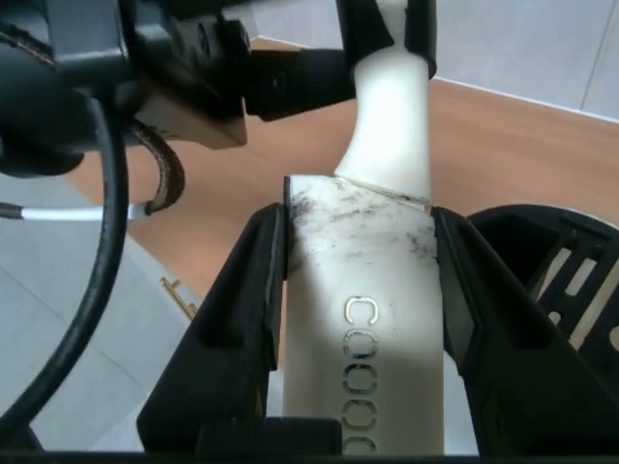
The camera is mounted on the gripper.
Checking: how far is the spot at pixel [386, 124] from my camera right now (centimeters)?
12.8
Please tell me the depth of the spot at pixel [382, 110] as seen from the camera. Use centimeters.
12.9
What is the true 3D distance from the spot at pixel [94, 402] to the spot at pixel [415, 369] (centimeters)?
132.2
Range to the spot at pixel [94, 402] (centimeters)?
119.3
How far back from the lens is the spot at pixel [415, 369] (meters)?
0.111
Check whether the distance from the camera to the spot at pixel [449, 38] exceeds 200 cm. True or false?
False
